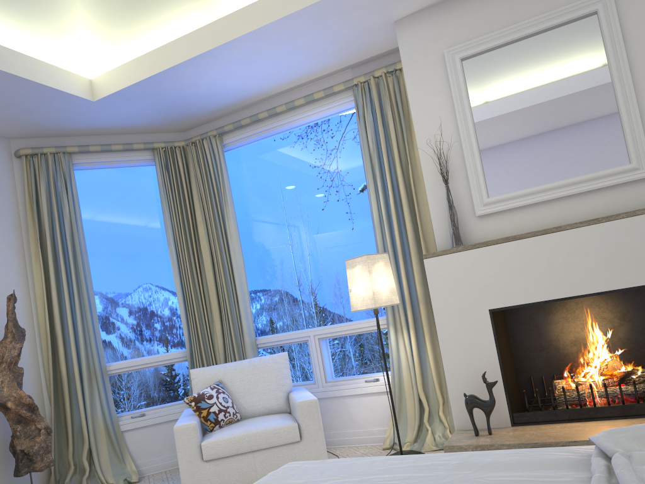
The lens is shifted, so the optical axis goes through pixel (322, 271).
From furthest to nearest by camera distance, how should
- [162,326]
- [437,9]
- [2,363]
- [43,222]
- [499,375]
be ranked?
[162,326]
[43,222]
[2,363]
[437,9]
[499,375]

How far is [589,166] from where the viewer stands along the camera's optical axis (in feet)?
9.13

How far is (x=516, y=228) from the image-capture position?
2.94m

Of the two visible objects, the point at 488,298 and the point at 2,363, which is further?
the point at 2,363

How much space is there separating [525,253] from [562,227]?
213 millimetres

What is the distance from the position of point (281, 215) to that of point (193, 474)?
1.91 meters

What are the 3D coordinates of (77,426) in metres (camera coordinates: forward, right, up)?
(3.80, -1.67, -1.06)

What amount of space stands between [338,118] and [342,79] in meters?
0.26

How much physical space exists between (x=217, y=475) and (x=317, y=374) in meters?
1.11

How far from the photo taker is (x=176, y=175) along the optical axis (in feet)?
14.0

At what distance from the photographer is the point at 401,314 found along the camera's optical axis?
352cm

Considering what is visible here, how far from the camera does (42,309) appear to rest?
3830mm

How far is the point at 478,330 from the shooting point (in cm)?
293

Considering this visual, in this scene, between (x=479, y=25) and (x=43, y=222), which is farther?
(x=43, y=222)

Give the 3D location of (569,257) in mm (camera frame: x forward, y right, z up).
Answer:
(2742, 1215, 71)

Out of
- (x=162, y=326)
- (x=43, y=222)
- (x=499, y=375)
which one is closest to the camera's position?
(x=499, y=375)

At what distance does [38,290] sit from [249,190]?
163cm

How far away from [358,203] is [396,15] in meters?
1.20

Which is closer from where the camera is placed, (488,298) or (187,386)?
(488,298)

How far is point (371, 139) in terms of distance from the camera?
363 cm

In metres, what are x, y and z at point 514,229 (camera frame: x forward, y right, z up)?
(2.95, 1.02, 0.22)

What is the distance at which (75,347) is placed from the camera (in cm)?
382

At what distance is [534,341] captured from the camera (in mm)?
3242
